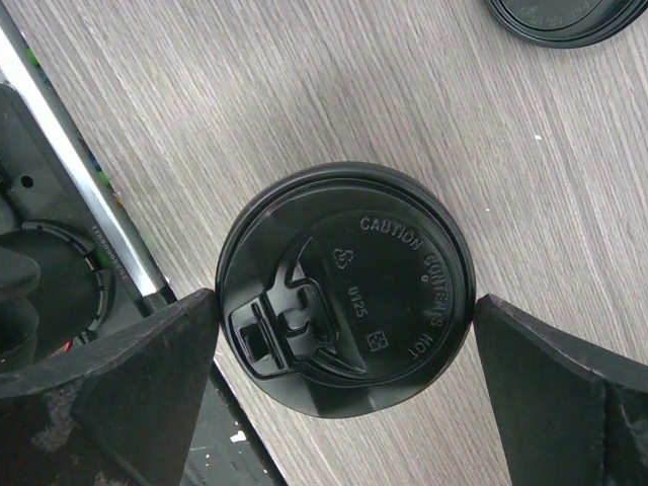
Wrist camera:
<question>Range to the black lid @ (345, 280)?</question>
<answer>Around 138 mm.</answer>
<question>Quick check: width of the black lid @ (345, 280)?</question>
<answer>Close to 84 mm.</answer>
